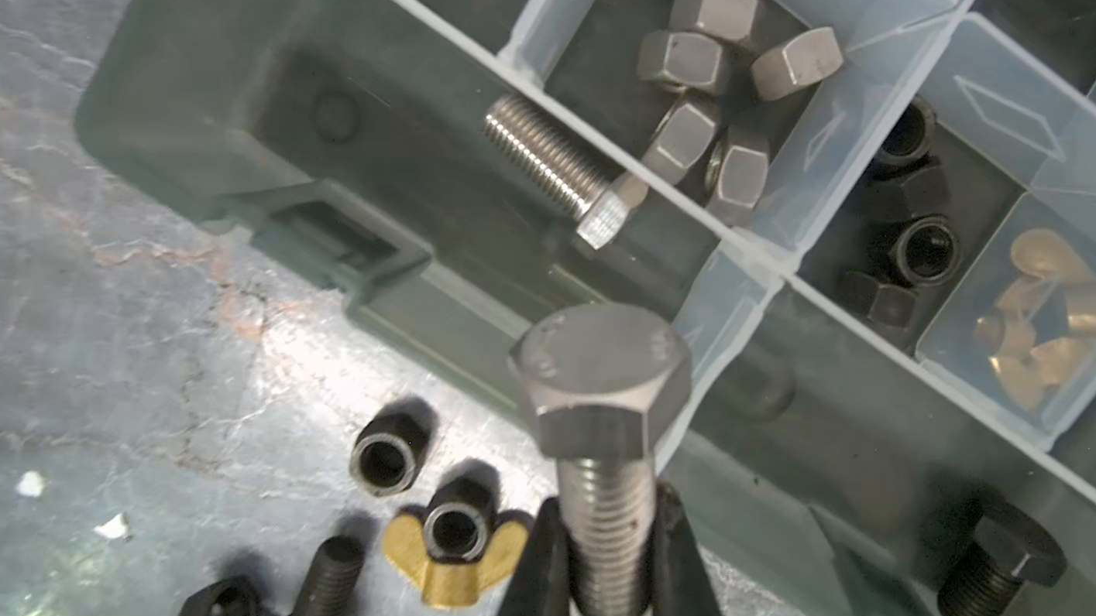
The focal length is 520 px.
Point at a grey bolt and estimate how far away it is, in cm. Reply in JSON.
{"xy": [601, 203], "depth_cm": 14.2}
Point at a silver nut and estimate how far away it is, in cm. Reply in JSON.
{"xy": [802, 61], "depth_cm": 14.0}
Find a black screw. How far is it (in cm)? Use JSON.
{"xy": [1015, 554], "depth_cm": 16.2}
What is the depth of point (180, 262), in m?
0.171
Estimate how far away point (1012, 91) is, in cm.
12.5
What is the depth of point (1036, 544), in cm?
16.3
